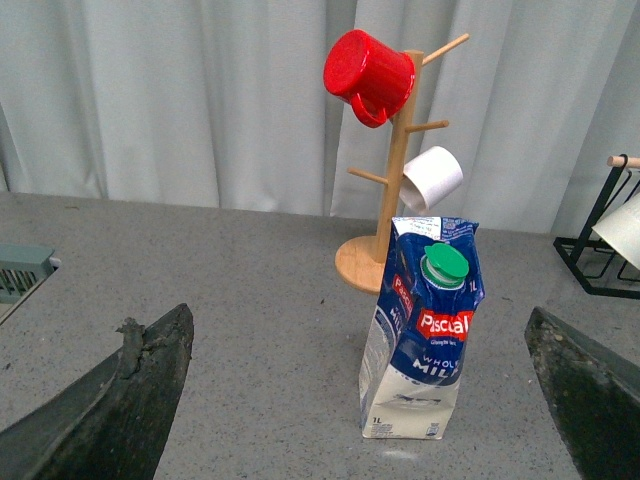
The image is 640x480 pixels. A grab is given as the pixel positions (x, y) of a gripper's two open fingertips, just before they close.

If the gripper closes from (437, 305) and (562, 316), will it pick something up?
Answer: No

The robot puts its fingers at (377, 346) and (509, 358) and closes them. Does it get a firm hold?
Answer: No

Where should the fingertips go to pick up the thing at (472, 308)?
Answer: [[374, 263], [495, 298]]

